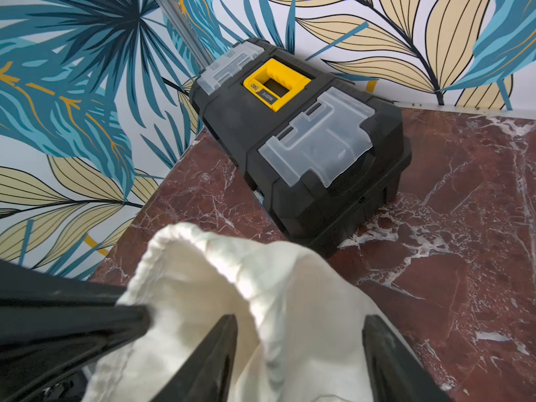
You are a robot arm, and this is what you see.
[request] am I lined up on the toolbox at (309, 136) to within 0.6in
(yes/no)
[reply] no
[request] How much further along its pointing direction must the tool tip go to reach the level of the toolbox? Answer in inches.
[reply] 8.4
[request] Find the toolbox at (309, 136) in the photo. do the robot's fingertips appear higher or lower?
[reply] lower
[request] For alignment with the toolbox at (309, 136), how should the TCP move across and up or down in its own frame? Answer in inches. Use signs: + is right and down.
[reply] 0.4, -1.1
